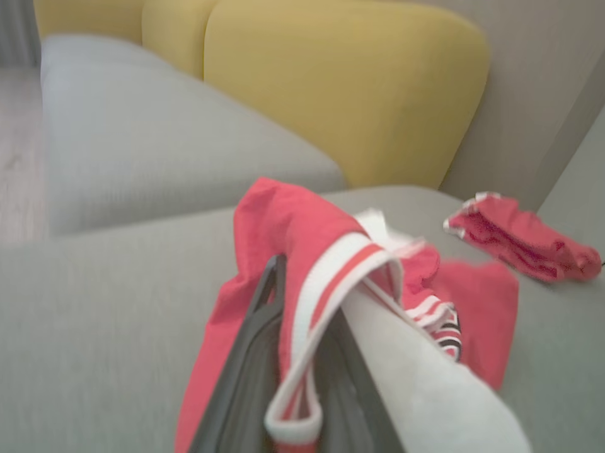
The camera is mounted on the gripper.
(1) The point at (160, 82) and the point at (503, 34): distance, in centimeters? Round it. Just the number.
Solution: 97
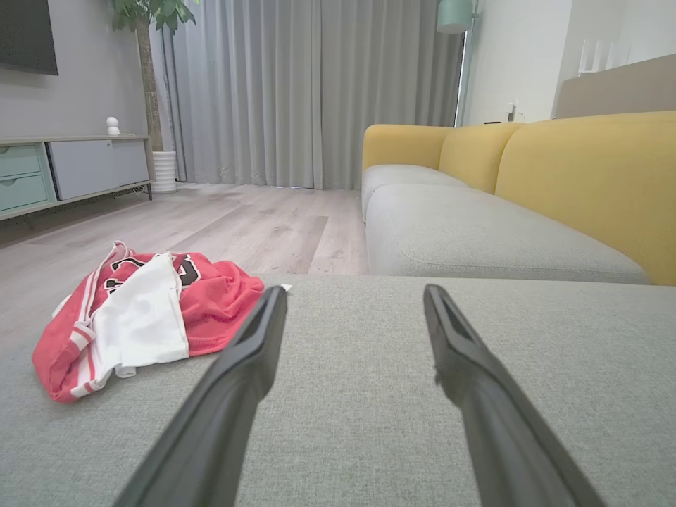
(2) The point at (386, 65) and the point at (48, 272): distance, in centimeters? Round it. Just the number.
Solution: 327
